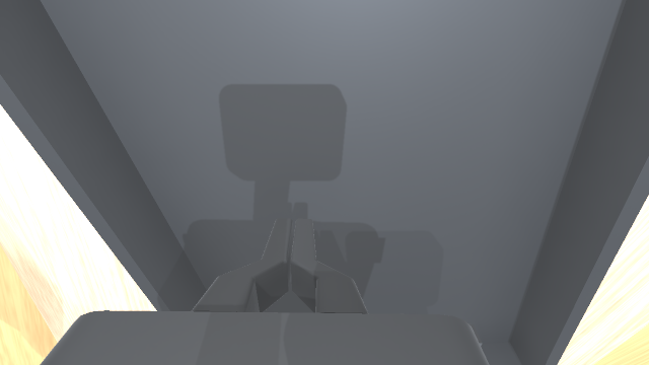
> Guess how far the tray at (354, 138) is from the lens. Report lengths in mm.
130 mm or so.
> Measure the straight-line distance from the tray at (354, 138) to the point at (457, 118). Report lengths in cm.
Somewhere around 4.6 cm.
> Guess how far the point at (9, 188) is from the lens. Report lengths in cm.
That's 15.2 cm.
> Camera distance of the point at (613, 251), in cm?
Somewhere near 12.4 cm.
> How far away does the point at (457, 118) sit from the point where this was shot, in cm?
12.4 cm.
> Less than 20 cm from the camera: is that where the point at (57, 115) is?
Yes
